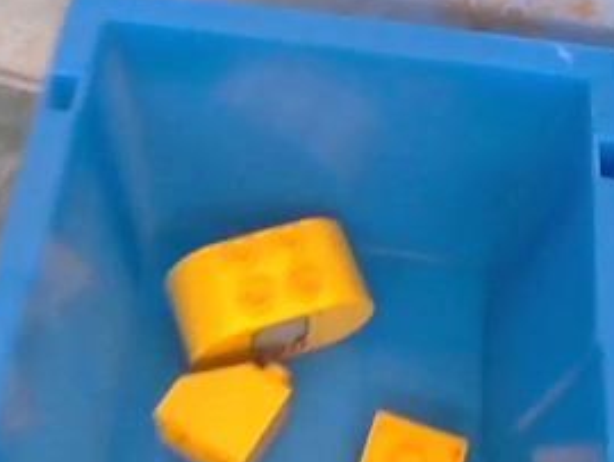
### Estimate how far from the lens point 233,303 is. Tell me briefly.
The z-distance from the camera to point 233,303 is 0.280 m.

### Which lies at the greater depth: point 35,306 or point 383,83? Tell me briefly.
Between point 35,306 and point 383,83, the greater distance from the camera belongs to point 383,83.

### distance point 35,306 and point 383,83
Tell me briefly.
The actual distance between point 35,306 and point 383,83 is close to 0.112 m.

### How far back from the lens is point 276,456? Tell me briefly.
The estimated depth of point 276,456 from the camera is 0.296 m.

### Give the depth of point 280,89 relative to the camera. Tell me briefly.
From the viewpoint of this photo, point 280,89 is 0.259 m away.

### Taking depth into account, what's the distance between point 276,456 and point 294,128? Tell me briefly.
Straight-line distance, point 276,456 to point 294,128: 0.109 m.

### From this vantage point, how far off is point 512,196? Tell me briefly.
Point 512,196 lies at roughly 0.287 m from the camera.

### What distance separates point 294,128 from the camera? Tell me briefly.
Measured from the camera, point 294,128 is 0.275 m away.

